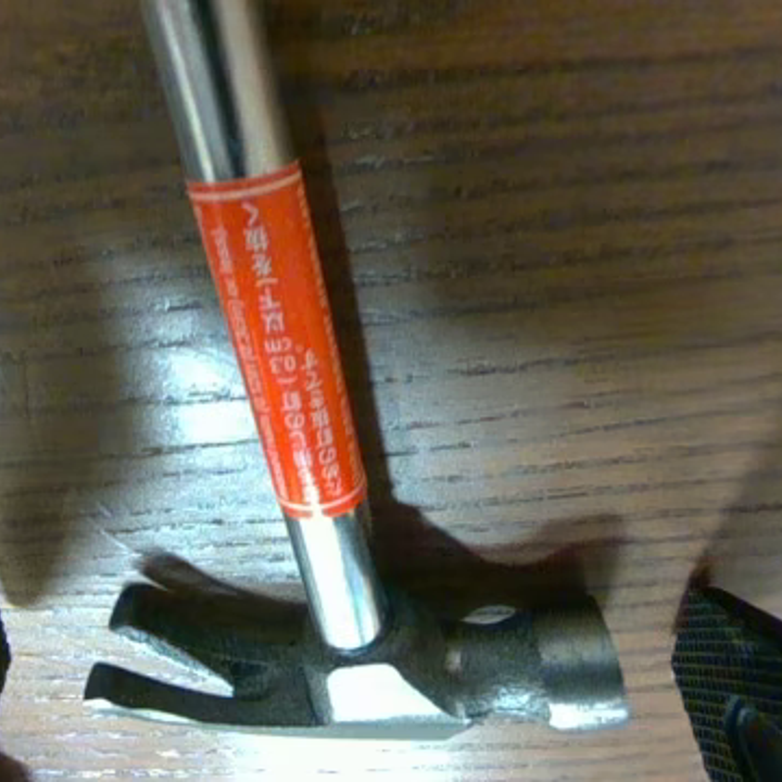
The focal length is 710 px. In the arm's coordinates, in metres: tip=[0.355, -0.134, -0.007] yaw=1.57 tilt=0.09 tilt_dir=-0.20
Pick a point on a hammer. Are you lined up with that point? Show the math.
Hammer: at (376, 672)
Where the gripper would land: (333, 646)
Error right in the image ≈ 0.006 m
Error up in the image ≈ 0.007 m, ignoring height (the point only appears below the landing spot because of the viewpoint)
Image right, in the arm's axes = (cos(yaw), sin(yaw)) = (cos(1.57), sin(1.57)) = (0.001, 1.000)
Image up, in the arm's axes = (-sin(yaw), cos(yaw)) = (-1.000, 0.001)
Move = error right × image right + error up × image up = 0.006 × (0.001, 1.000) + 0.007 × (-1.000, 0.001) = (-0.007, 0.006) m
Goal = tip + move = (0.355, -0.134) + (-0.007, 0.006) = (0.348, -0.128) m
Length of the move = √((-0.007)² + 0.006²) = 0.009 m
Lined up (within 0.02 m)? 0.009 < 0.02, so yes
